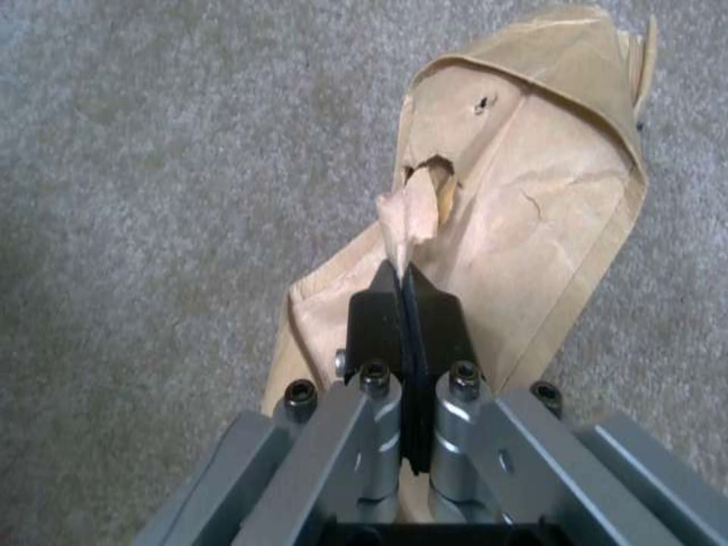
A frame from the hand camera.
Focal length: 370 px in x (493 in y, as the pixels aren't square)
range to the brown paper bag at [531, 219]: 14.4 cm
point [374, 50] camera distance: 23.4 cm
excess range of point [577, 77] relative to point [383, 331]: 3.3 cm
